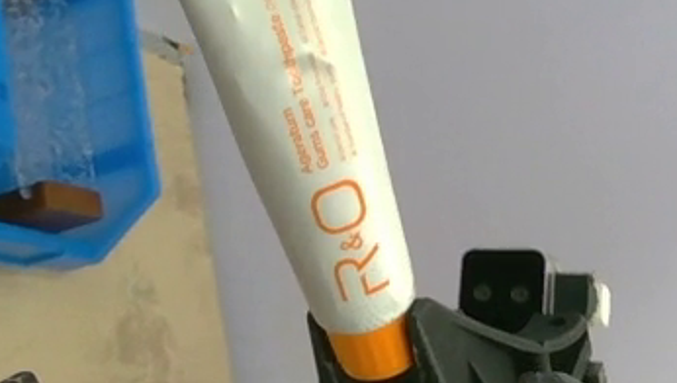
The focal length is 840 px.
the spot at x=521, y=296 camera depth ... 15 inches
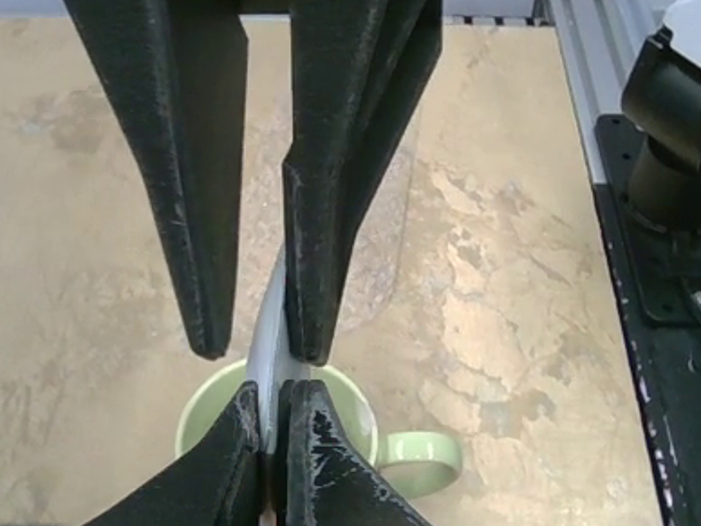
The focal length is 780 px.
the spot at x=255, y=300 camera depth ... 21 inches
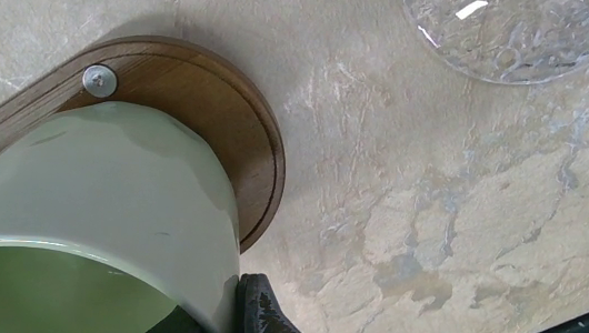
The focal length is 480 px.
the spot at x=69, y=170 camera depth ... 4 inches
